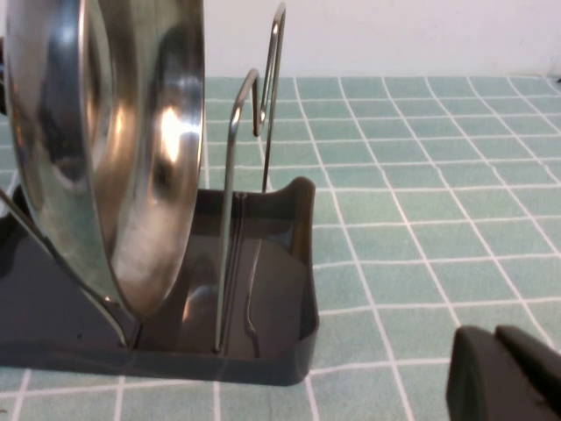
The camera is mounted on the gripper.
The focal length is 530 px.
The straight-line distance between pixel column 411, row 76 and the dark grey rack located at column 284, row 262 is 35.3 centimeters.
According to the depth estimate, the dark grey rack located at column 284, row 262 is 38.4 centimeters from the camera.
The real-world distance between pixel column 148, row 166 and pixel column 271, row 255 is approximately 11.8 centimeters.
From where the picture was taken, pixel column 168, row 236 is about 32.0 centimeters away.
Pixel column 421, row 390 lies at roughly 31.3 centimeters from the camera.
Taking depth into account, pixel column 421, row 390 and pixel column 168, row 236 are 17.5 centimeters apart.
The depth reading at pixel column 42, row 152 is 16.8 centimeters.
